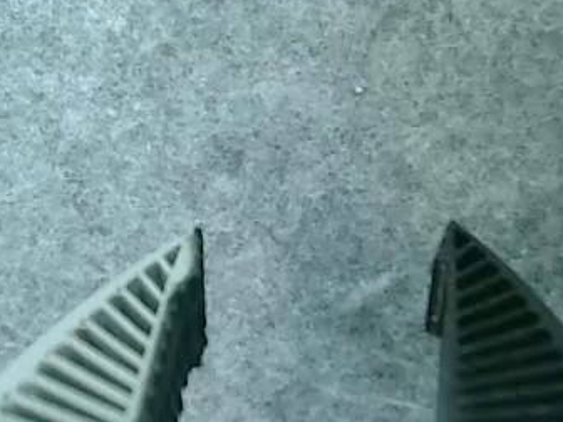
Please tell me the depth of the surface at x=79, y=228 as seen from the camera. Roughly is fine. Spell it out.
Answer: Seventeen centimetres.
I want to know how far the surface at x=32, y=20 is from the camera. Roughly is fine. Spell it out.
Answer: Seventeen centimetres.
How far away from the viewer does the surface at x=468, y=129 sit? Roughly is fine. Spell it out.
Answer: Seventeen centimetres.
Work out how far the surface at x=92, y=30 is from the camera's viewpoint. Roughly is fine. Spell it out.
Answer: Seventeen centimetres.
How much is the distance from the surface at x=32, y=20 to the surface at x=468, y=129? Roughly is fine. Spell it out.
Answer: Ten centimetres.
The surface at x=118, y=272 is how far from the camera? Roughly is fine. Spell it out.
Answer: Seventeen centimetres.
